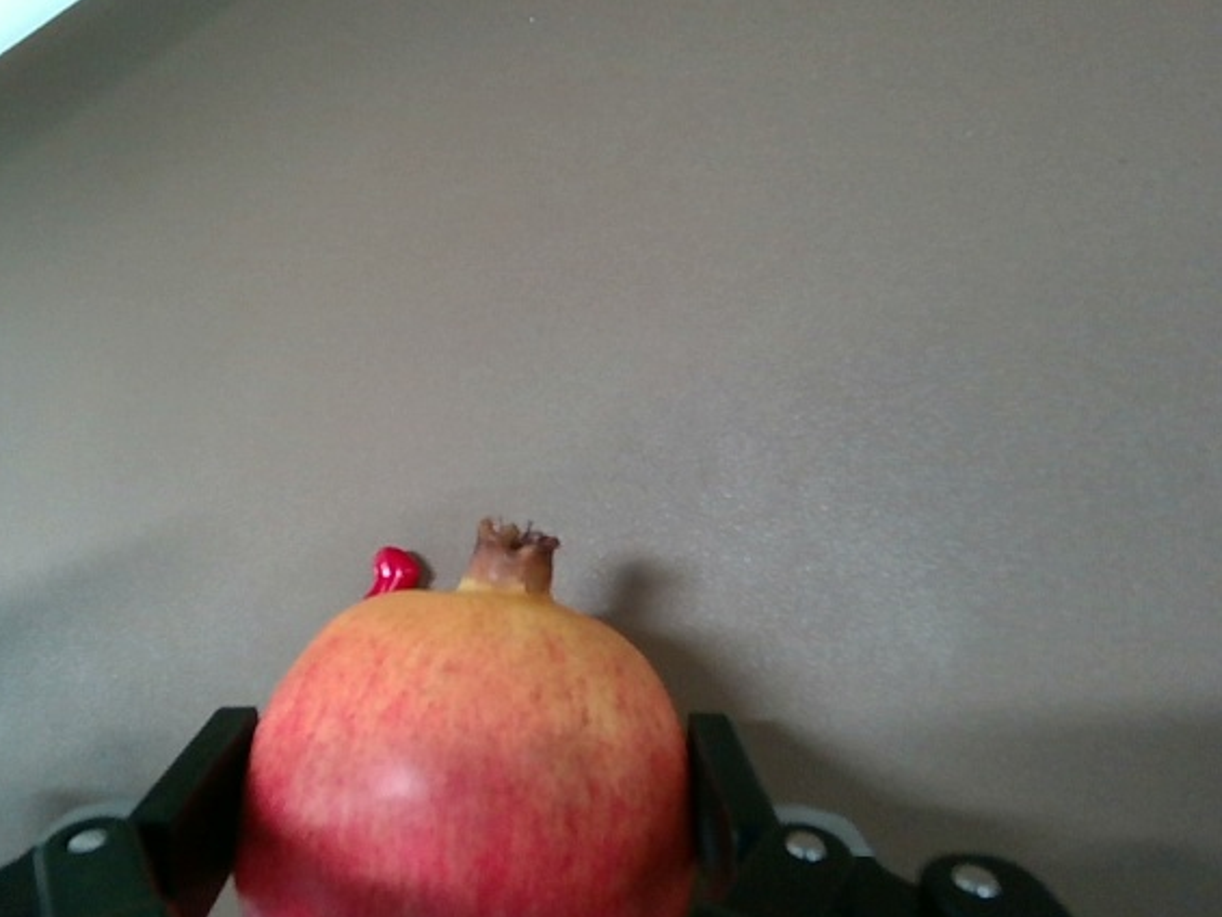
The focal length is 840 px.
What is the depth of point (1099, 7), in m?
0.16
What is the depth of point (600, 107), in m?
0.22
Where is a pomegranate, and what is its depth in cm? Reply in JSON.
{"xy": [470, 768], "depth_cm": 11.3}
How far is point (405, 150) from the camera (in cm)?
24.7
